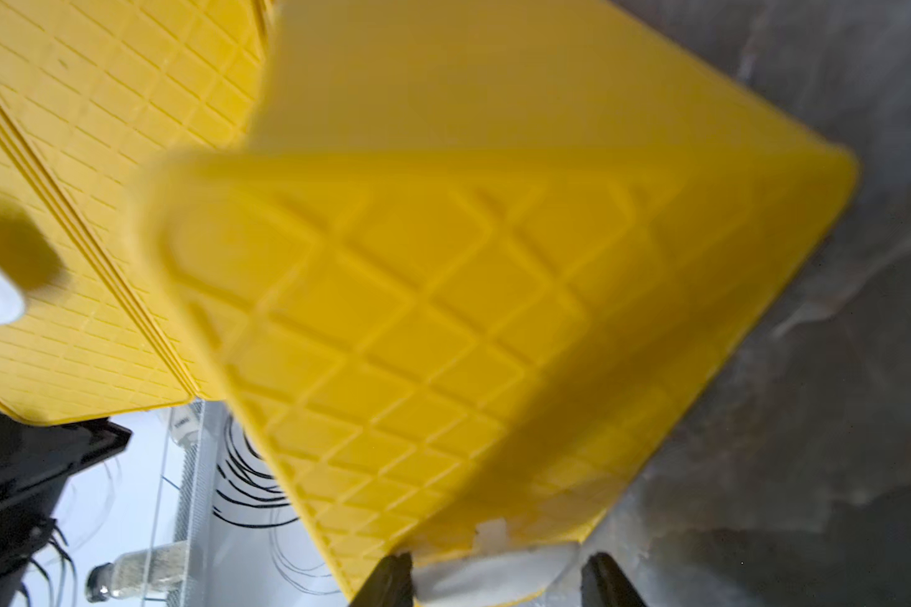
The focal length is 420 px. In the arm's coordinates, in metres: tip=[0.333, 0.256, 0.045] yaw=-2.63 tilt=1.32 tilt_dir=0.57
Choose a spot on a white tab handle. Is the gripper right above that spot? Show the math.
White tab handle: pixel (477, 585)
Going straight down, the gripper lands at: (498, 574)
Offset right in the picture ≈ -0.001 m
Offset up in the picture ≈ -0.004 m
Picture right, in the arm's axes = (cos(yaw), sin(yaw)) = (cos(-2.63), sin(-2.63)) = (-0.872, -0.490)
Picture up, in the arm's axes = (-sin(yaw), cos(yaw)) = (0.490, -0.872)
Move = offset right · picture right + offset up · picture up = -0.001 · (-0.872, -0.490) + (-0.004) · (0.490, -0.872) = (-0.001, 0.004) m
Target = tip + move = (0.333, 0.256) + (-0.001, 0.004) = (0.332, 0.260) m
Distance to move = √((-0.001)² + 0.004²) = 0.004 m
Lined up (within 0.02 m)? 0.004 < 0.02, so yes
